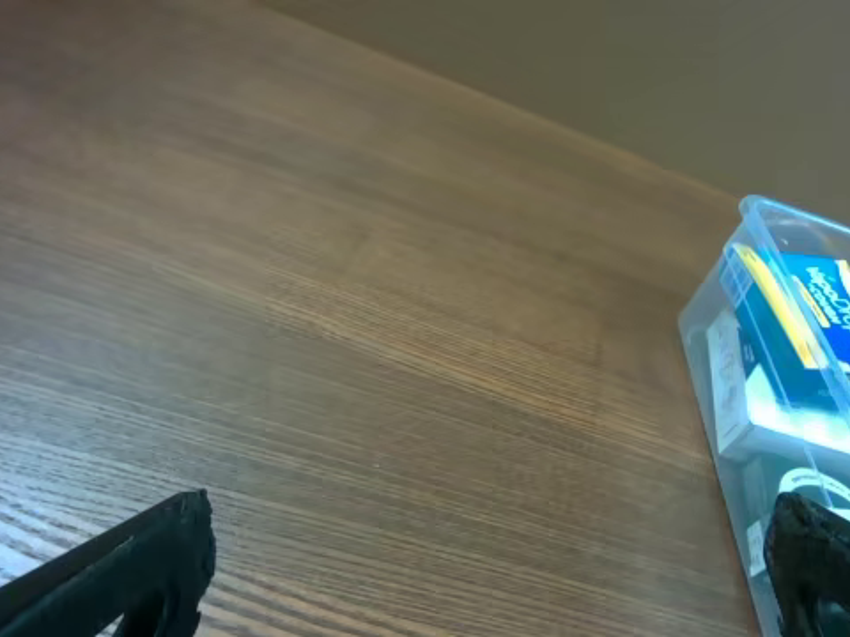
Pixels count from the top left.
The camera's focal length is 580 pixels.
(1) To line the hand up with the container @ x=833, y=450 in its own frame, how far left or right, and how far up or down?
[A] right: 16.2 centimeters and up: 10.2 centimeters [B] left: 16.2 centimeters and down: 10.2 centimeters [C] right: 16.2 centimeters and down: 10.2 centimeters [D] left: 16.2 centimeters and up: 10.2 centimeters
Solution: [C]
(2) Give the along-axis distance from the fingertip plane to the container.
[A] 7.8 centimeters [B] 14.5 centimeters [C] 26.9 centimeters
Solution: [B]
